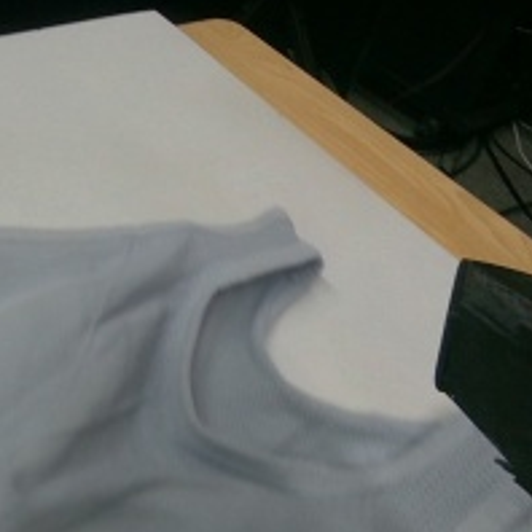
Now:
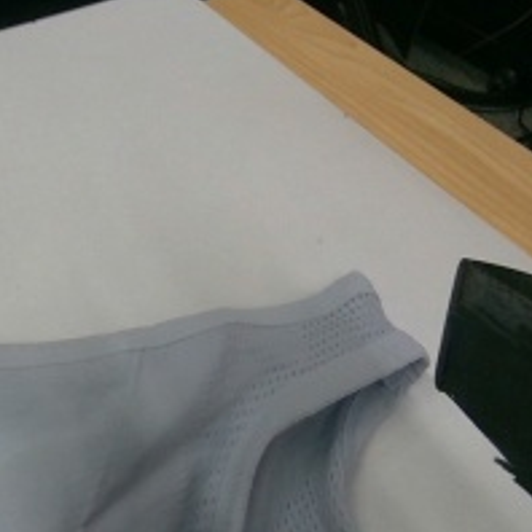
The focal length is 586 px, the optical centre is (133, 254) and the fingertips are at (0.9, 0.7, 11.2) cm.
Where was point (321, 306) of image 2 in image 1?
[251, 227]
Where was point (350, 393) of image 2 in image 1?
[266, 273]
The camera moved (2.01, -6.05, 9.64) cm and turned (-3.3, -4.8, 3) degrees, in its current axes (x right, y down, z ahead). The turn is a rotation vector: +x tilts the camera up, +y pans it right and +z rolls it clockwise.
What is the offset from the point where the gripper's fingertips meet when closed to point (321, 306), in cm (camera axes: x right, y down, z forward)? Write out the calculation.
Match in image 1: (251, 227)
Lens distortion: small
Without the rotation = (251, 227) rotated by (3.3, 4.8, -3) degrees = (301, 185)
Disparity in y = 185 - 306 = -121 px
Pixels from centre = 185 - 254 = -69 px
Depth = (focal length * move down - pixels from centre * move ahead) / disparity = (586 * (-6.05) - (-69) * 9.64) / (-121) = (-3545.3 - (-665.16)) / (-121) = -2880.14 / (-121) = 23.8 cm
Right of the camera = (x - centre x) * depth / focal length = (321 - 133) * 23.8 / 586 = 7.6 cm
Down from the camera = (y - centre y) * depth / focal length = (306 - 254) * 23.8 / 586 = 2.1 cm
Offset = (right, down, depth) - fingertips = (7.6, 2.1, 23.8) - (0.9, 0.7, 11.2) = (6.7, 1.4, 12.6) cm
Between the fingers? no
